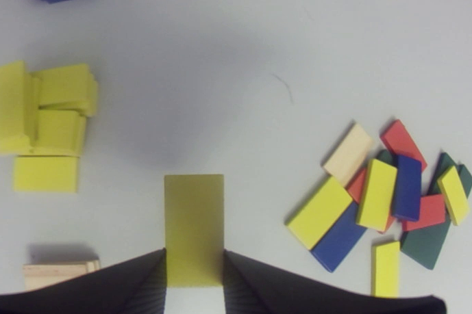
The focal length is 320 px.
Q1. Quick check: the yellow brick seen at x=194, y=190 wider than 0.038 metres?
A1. No

